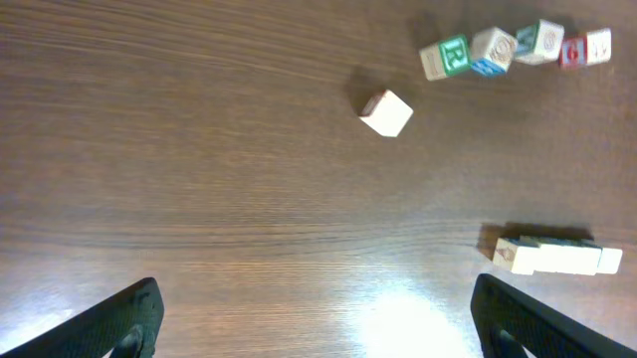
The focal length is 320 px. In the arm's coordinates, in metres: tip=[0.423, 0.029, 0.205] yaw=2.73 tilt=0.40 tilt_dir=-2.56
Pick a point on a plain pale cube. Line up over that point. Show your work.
Plain pale cube: pixel (516, 254)
Where the gripper would land: (267, 188)
Error right in the picture ≈ 0.263 m
Error up in the picture ≈ -0.076 m
Picture right, in the arm's axes = (cos(yaw), sin(yaw)) = (cos(2.73), sin(2.73)) = (-0.916, 0.400)
Picture up, in the arm's axes = (-sin(yaw), cos(yaw)) = (-0.400, -0.916)
Move = error right × picture right + error up × picture up = 0.263 × (-0.916, 0.400) + (-0.076) × (-0.400, -0.916) = (-0.211, 0.175) m
Goal = tip + move = (0.423, 0.029) + (-0.211, 0.175) = (0.212, 0.204) m
Distance to move = √((-0.211)² + 0.175²) = 0.274 m
Lined up already (within 0.02 m)? 0.274 ≥ 0.02, so no
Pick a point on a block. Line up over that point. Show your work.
Block: pixel (494, 44)
Where the gripper would land: (267, 188)
Error right in the picture ≈ 0.210 m
Error up in the picture ≈ 0.136 m
Picture right, in the arm's axes = (cos(yaw), sin(yaw)) = (cos(2.73), sin(2.73)) = (-0.916, 0.400)
Picture up, in the arm's axes = (-sin(yaw), cos(yaw)) = (-0.400, -0.916)
Move = error right × picture right + error up × picture up = 0.210 × (-0.916, 0.400) + 0.136 × (-0.400, -0.916) = (-0.247, -0.041) m
Goal = tip + move = (0.423, 0.029) + (-0.247, -0.041) = (0.176, -0.012) m
Distance to move = √((-0.247)² + (-0.041)²) = 0.250 m
Lined up already (within 0.02 m)? 0.250 ≥ 0.02, so no
